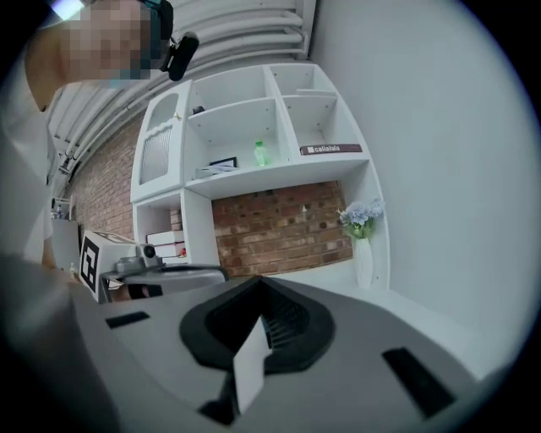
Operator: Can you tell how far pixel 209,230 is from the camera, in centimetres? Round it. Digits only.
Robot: 56
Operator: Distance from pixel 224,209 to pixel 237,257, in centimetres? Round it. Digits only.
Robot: 28
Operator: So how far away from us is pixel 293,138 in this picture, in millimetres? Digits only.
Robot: 393
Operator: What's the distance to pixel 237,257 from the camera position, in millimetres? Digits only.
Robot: 681
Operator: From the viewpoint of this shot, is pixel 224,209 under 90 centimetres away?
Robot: yep
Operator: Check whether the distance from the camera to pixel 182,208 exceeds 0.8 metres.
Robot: nope
